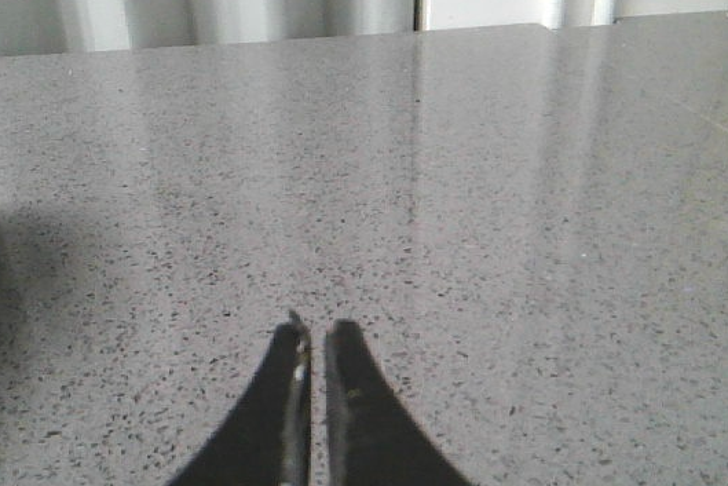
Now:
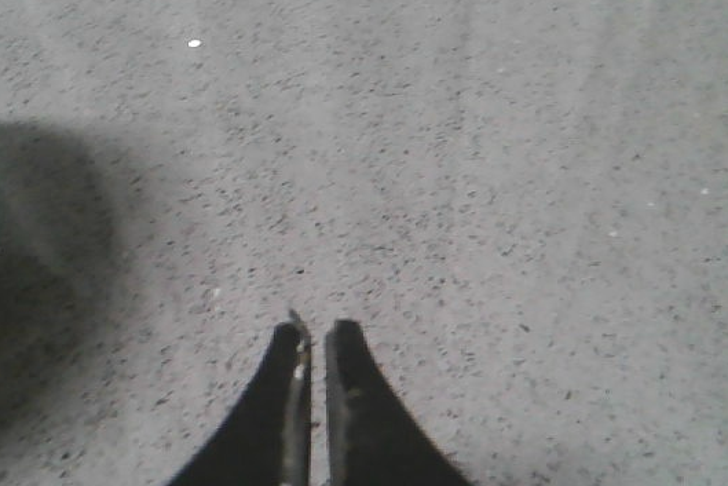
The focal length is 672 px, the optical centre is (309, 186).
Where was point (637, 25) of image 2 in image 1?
[558, 133]
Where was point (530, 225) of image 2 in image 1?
[465, 272]
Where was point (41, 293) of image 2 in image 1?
out of view
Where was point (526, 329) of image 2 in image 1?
[463, 355]
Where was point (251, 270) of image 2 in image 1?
[173, 315]
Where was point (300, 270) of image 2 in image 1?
[227, 313]
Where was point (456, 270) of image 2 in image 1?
[391, 309]
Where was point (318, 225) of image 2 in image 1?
[250, 276]
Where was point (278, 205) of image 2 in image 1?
[209, 263]
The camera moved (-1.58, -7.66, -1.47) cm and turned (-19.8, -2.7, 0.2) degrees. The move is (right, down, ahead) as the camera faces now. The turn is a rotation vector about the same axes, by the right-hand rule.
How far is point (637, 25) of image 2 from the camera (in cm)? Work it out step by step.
Match in image 1: (558, 133)
Lens distortion: small
Corrected for the turn = (558, 133) rotated by (19.8, 2.7, -0.2) degrees = (620, -122)
Shift in y = -122 − 25 = -147 px
Pixels from centre = -122 − 186 = -308 px
Depth = (focal length × move down − pixels from centre × move ahead) ÷ shift = (672 × (-7.66) − (-308) × (-1.47)) ÷ (-147) = (-5147.52 − 452.76) ÷ (-147) = -5600.28 ÷ (-147) = 38.1 cm
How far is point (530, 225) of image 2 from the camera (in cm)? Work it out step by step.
Match in image 1: (465, 272)
Lens distortion: small
Corrected for the turn = (465, 272) rotated by (19.8, 2.7, -0.2) degrees = (502, 36)
Shift in y = 36 − 225 = -189 px
Pixels from centre = 36 − 186 = -150 px
Depth = (focal length × move down − pixels from centre × move ahead) ÷ shift = (672 × (-7.66) − (-150) × (-1.47)) ÷ (-189) = (-5147.52 − 220.5) ÷ (-189) = -5368.02 ÷ (-189) = 28.4 cm
